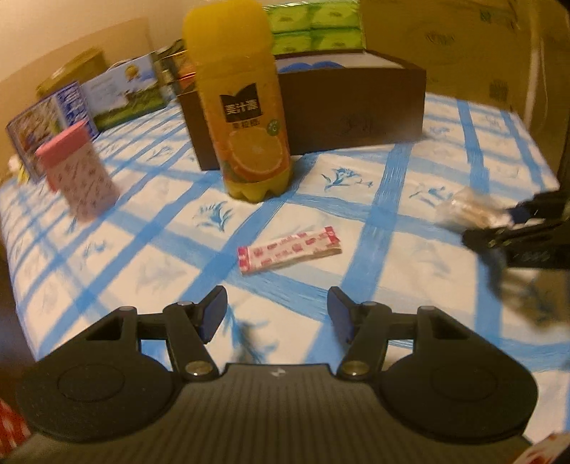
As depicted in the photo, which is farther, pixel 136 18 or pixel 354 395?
pixel 136 18

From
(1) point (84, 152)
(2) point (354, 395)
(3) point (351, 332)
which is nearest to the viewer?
(2) point (354, 395)

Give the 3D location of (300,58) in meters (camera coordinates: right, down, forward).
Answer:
(0.034, -0.355, 0.467)

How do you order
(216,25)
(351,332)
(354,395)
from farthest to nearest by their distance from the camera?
(216,25) → (351,332) → (354,395)

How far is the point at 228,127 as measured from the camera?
0.802 feet

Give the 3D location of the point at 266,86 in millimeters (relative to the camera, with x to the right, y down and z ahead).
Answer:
(-17, -140, 230)

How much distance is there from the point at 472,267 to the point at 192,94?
0.36 metres

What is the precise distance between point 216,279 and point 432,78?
25.69 inches

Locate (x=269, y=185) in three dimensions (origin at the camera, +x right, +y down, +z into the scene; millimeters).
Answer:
(-17, -52, 295)

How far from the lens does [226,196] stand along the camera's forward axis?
0.32m

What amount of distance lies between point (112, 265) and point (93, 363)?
24.7cm

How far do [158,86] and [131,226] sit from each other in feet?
2.11

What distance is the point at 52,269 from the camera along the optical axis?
25.7 cm

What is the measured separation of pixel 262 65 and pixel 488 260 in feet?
0.92

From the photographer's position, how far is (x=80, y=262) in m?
0.26

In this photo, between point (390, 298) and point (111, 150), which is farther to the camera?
point (111, 150)

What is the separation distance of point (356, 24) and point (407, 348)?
70.1cm

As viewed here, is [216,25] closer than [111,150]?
Yes

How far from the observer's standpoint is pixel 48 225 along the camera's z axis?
33.9 cm

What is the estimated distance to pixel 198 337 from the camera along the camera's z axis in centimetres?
7.4

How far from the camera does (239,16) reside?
0.18 m

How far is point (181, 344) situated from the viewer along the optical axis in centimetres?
6.9

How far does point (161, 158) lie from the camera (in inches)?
16.95
